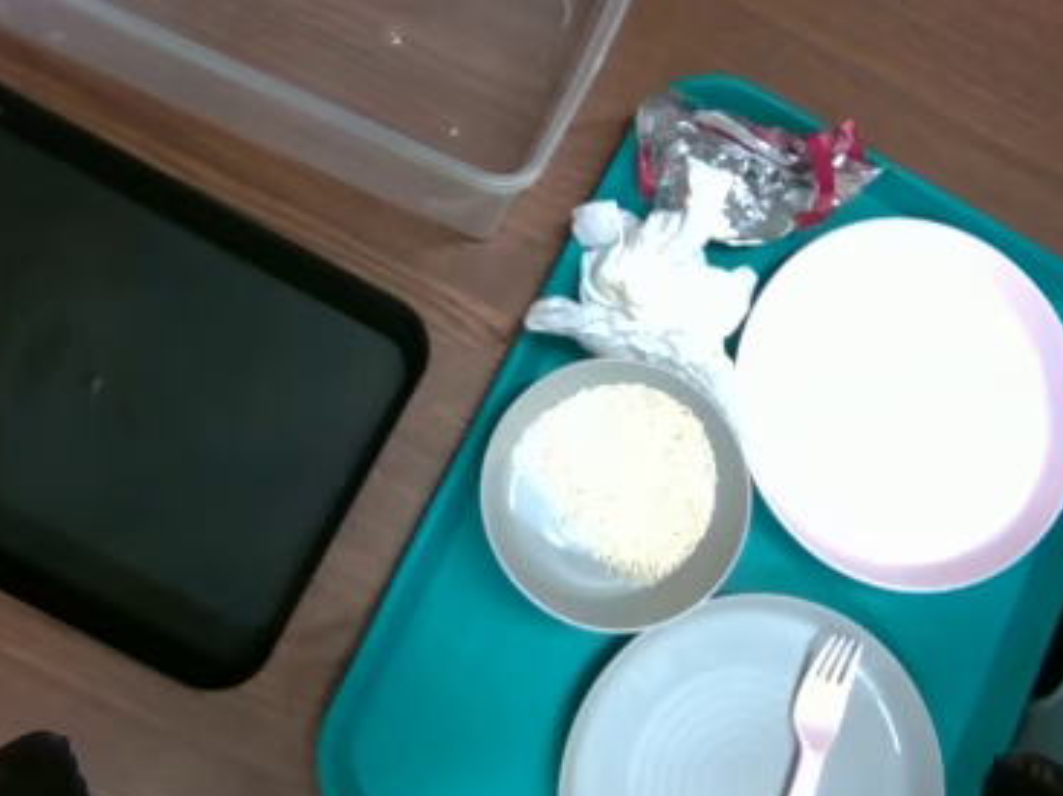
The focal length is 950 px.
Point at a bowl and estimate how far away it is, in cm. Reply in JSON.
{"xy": [560, 577], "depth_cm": 43.8}
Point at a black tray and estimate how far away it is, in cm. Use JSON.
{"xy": [4, 345], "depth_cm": 42.6}
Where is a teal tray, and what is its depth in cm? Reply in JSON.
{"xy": [476, 670], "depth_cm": 44.0}
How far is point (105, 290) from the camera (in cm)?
43.4
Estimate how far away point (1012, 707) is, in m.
0.462
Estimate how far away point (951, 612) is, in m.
0.474
